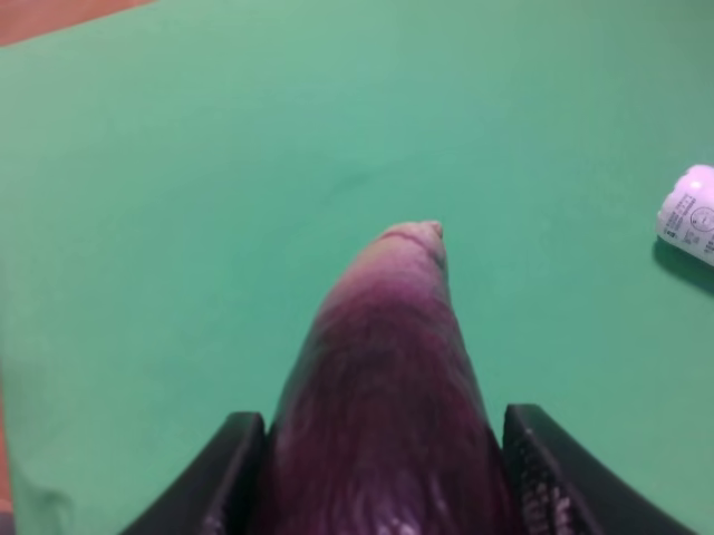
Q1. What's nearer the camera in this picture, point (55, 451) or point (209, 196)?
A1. point (55, 451)

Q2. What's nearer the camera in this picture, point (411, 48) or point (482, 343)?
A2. point (482, 343)

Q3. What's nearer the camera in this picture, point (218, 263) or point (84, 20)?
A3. point (218, 263)

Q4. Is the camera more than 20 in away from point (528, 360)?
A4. no

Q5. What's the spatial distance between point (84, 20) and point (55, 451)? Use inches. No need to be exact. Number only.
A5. 14

